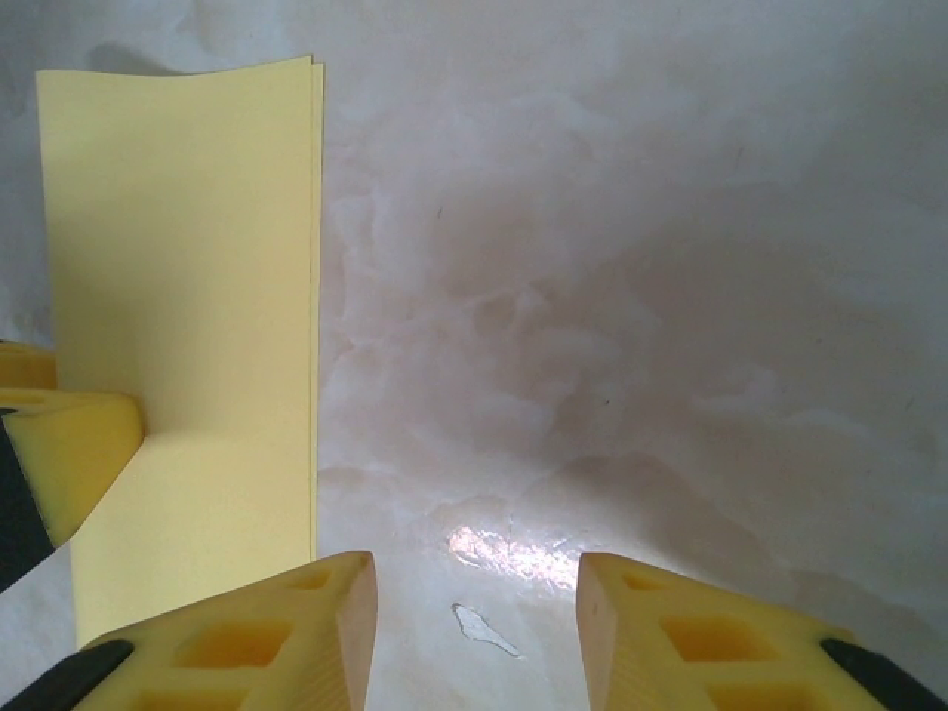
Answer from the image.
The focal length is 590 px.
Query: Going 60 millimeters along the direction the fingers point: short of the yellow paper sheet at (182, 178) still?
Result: Yes
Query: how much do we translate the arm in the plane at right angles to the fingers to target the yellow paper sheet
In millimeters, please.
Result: left by 79 and up by 49
